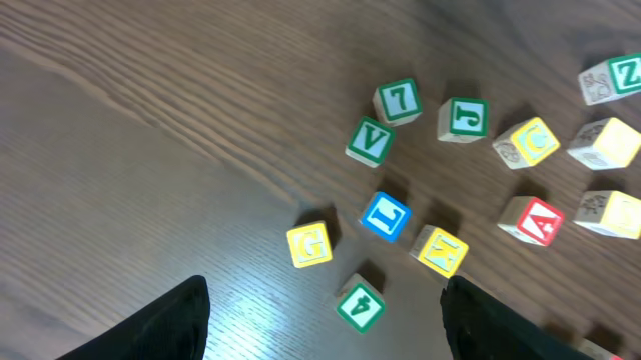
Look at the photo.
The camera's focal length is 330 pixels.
Q1. Sweeping a vertical line from the image's left edge toward its right, would it reach the block near column 531, row 220 before the yellow-faced cube near column 307, row 239?
A1. no

Q2. Counting the yellow-faced cube near column 307, row 239 and the block near column 531, row 220, how many lie further left in the image than the block near column 531, row 220: one or none?
A2. one

